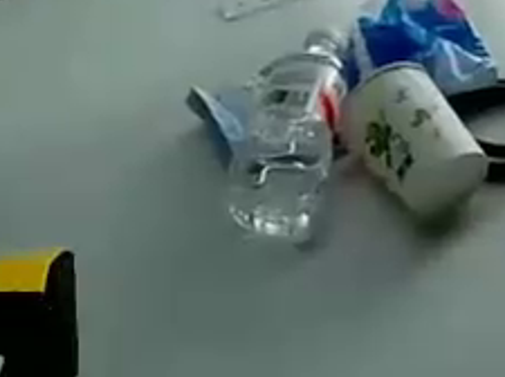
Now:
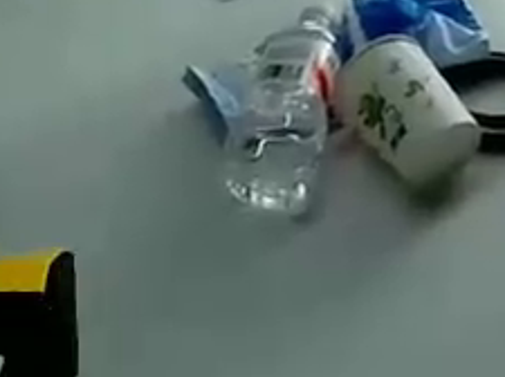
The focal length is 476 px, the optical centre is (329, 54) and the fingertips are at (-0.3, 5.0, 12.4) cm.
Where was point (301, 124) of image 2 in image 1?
[306, 151]
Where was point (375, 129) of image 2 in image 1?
[382, 157]
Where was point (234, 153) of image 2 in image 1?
[238, 178]
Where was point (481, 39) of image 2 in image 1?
[488, 66]
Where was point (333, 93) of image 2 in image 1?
[339, 120]
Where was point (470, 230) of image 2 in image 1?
[477, 259]
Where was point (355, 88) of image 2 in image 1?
[362, 116]
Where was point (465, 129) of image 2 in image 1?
[472, 159]
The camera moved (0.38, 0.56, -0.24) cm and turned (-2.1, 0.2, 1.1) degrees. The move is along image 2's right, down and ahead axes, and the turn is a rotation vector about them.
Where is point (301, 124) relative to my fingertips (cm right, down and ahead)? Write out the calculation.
Same point in image 1: (306, 151)
Lens distortion: small
With the camera's turn undone = (306, 151) rotated by (2.1, -0.2, -1.1) degrees = (306, 133)
Disparity in y = 133 − 124 = 9 px, too small to triangulate
Estimated depth ≈ 30.1 cm
Right of the camera = (x − centre x) × depth ÷ focal length = (301 − 329) × 30.1 ÷ 476 = -1.8 cm
Down from the camera = (y − centre y) × depth ÷ focal length = (124 − 54) × 30.1 ÷ 476 = 4.4 cm
From the fingertips = (right, down, depth) − fingertips = (-1.8, 4.4, 30.1) − (-0.3, 5.0, 12.4) = (-1.5, -0.6, 17.7) cm
Is that point where the fingertips would close? no
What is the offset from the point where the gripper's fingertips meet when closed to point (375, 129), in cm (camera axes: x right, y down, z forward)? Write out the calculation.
Same point in image 1: (382, 157)
Lens distortion: small
With the camera's turn undone = (382, 157) rotated by (2.1, -0.2, -1.1) degrees = (382, 138)
Disparity in y = 138 − 129 = 9 px, too small to triangulate
Estimated depth ≈ 27.9 cm
Right of the camera = (x − centre x) × depth ÷ focal length = (375 − 329) × 27.9 ÷ 476 = 2.7 cm
Down from the camera = (y − centre y) × depth ÷ focal length = (129 − 54) × 27.9 ÷ 476 = 4.4 cm
From the fingertips = (right, down, depth) − fingertips = (2.7, 4.4, 27.9) − (-0.3, 5.0, 12.4) = (3.0, -0.6, 15.5) cm
Is that point where the fingertips would close? no
